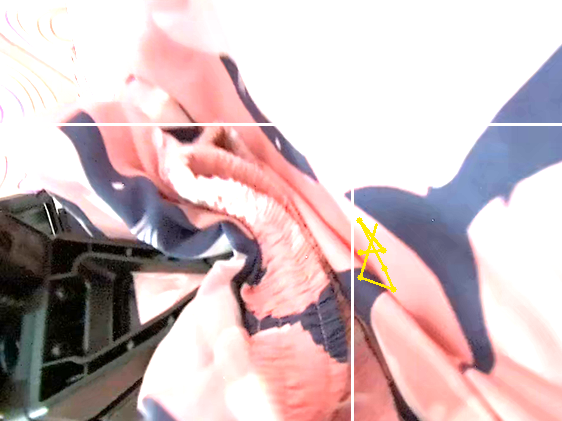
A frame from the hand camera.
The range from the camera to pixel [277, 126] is 13.5 cm.
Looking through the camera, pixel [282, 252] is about 12.7 cm away.
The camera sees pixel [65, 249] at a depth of 18.5 cm.
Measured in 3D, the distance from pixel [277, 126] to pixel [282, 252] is 3.7 cm.
